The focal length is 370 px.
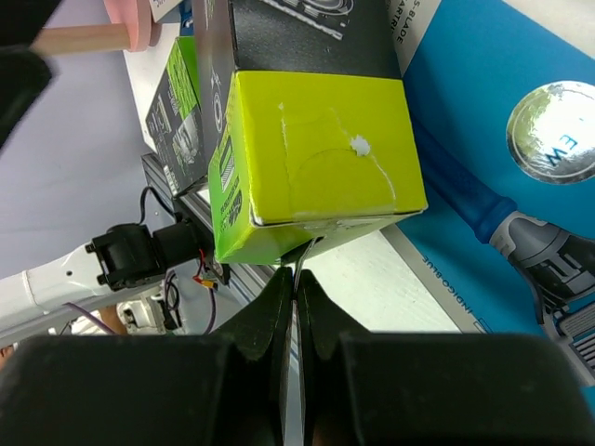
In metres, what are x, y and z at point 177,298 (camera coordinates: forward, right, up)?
(0.928, -0.301, -0.196)

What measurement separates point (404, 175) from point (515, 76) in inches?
1.75

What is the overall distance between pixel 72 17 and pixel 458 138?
0.709 metres

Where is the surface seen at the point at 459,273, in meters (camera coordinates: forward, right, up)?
(0.145, 0.065, -0.021)

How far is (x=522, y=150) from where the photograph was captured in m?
0.112

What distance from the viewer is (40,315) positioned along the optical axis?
467 millimetres

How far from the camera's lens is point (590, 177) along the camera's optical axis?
3.88 inches

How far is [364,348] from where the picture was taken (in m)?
0.033

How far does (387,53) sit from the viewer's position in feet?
0.382

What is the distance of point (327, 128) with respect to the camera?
10.4 cm

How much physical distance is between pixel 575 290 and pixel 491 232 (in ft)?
0.098

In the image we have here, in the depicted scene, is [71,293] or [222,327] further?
[71,293]

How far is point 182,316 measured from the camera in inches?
40.97

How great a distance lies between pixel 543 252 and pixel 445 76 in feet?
0.216

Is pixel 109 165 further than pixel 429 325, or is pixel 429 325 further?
pixel 109 165

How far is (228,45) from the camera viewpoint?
0.366ft

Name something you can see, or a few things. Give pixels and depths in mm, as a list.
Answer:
- blue pack [521, 176]: 114 mm
- black-and-lime pack [316, 138]: 103 mm

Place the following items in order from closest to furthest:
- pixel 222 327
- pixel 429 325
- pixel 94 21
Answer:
pixel 222 327
pixel 429 325
pixel 94 21
